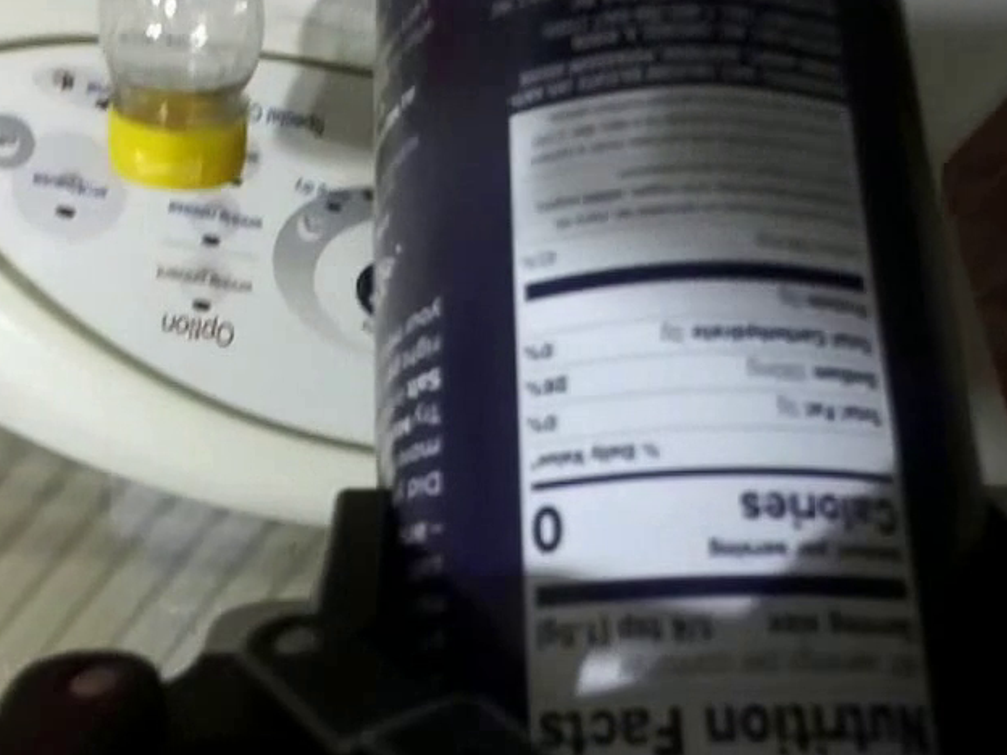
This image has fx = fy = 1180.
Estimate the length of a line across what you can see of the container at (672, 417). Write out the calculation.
Physical size ≈ 7.3 cm
Edges: (378, 343), (944, 269)
Size in the image = √((944 - 378)² + (343 - 269)²) = 571 px
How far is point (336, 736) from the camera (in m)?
0.100
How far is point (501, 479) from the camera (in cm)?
13.6
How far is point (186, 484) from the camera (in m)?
0.424
